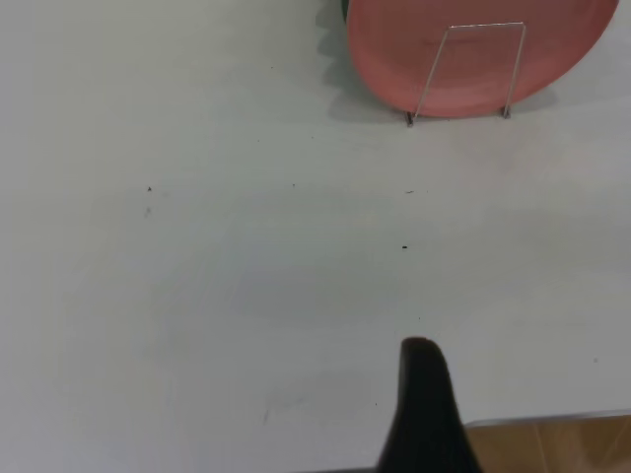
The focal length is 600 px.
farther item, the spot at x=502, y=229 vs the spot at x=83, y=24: The spot at x=83, y=24.
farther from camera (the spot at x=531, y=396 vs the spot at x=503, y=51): The spot at x=503, y=51.
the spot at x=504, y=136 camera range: 512 mm.
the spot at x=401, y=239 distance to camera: 470 mm.
